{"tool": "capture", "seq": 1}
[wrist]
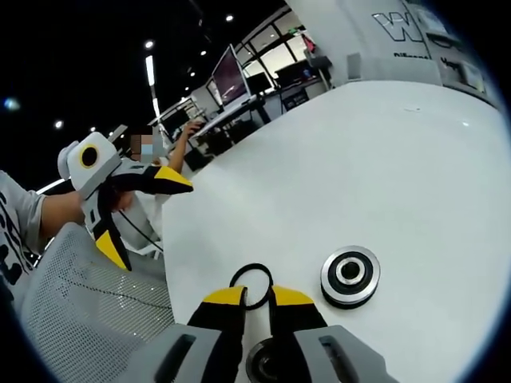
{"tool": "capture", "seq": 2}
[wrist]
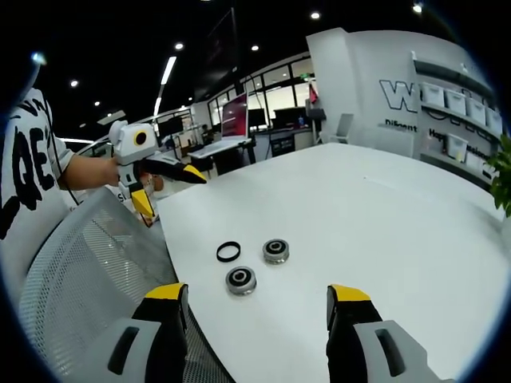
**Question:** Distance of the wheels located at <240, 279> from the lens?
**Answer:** around 0.210 m

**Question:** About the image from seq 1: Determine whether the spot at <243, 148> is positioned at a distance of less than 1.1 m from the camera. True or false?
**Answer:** true

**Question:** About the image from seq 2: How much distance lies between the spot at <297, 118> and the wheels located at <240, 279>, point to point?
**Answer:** around 2.806 m

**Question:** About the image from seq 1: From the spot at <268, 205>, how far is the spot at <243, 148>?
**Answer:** around 0.287 m

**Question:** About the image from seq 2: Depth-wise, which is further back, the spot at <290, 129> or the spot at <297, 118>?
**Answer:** the spot at <297, 118>

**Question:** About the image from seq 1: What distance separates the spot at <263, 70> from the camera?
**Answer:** around 2.884 m

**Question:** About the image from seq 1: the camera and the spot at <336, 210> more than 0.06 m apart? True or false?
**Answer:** true

